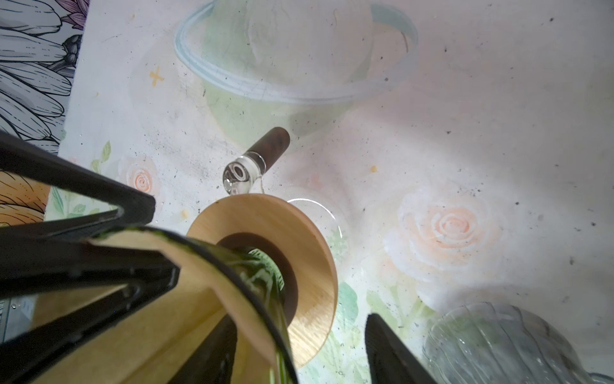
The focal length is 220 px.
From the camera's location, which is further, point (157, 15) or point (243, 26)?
point (157, 15)

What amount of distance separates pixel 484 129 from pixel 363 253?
14.8 cm

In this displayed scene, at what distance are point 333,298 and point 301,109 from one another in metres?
0.184

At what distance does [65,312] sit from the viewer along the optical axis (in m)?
0.068

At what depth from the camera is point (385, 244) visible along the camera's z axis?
217 millimetres

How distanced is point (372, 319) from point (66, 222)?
14.6 cm

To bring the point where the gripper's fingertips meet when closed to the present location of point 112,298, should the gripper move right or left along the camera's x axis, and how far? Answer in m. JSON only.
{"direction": "left", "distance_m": 0.064}

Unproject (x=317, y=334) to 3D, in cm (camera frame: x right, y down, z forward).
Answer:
(0.8, 6.5, 11.4)

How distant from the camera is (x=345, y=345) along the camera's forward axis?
0.781ft

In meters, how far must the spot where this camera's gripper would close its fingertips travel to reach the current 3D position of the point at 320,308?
0.021

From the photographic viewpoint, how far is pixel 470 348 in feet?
0.535

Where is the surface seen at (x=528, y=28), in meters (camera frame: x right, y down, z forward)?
(0.181, -0.131, 0.172)

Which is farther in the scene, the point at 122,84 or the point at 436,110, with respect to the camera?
the point at 122,84

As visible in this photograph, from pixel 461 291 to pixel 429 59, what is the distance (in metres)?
0.200

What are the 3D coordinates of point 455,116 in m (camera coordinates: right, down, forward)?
(0.137, -0.072, 0.191)

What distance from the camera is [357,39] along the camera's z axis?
208 millimetres

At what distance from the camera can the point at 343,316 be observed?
23.6 cm

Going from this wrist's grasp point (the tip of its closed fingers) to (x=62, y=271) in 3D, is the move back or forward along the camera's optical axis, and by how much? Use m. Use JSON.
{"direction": "back", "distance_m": 0.038}

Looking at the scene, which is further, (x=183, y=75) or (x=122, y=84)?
(x=122, y=84)

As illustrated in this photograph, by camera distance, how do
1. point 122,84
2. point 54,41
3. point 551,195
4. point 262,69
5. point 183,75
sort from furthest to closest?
point 54,41, point 122,84, point 183,75, point 262,69, point 551,195

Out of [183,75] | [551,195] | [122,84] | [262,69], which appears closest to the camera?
[551,195]

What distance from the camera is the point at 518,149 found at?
180mm

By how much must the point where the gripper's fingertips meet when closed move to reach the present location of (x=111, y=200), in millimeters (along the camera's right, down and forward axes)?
(-89, -52, 8)

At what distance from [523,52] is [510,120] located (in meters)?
0.050

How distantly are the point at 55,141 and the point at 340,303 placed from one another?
1.828 ft

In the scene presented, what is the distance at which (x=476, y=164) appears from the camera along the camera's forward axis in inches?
7.44

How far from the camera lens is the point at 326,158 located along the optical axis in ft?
0.743
